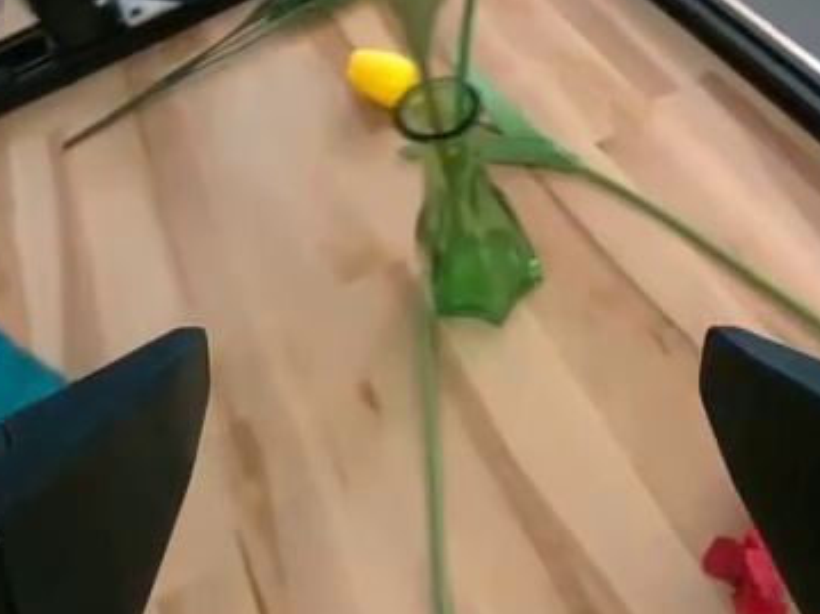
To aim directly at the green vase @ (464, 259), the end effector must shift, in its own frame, down.
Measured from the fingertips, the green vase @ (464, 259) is 24.6 cm away.
